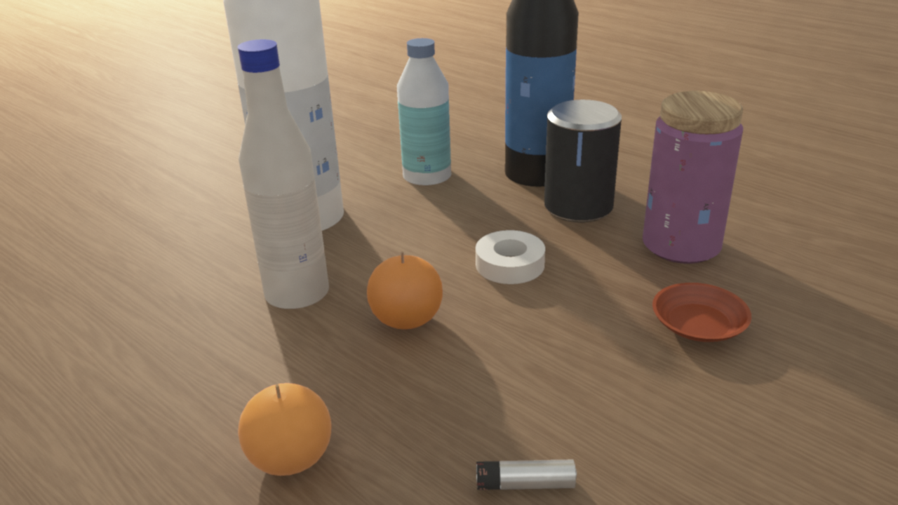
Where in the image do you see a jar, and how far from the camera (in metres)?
(692, 175), 0.696 metres

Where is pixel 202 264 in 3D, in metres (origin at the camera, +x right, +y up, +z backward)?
(-0.243, -0.012, -0.775)

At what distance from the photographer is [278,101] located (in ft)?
2.05

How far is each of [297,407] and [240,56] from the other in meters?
0.28

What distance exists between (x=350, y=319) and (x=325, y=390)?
92 mm

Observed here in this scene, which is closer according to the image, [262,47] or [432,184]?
[262,47]

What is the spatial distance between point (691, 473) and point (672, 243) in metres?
0.26

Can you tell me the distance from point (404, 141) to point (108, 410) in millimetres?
434

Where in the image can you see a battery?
[525, 474]

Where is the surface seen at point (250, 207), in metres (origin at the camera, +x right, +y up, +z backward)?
(-0.167, 0.038, -0.664)

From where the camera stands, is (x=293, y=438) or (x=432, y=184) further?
(x=432, y=184)

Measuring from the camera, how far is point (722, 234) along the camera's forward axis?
0.74 meters

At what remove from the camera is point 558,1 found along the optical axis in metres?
0.80

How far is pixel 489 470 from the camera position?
1.694 feet

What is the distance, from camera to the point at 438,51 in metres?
1.32

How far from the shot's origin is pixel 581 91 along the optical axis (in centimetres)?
114.6

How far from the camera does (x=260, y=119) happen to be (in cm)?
62.6

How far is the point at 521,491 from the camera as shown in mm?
523

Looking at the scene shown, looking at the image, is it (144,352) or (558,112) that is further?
(558,112)
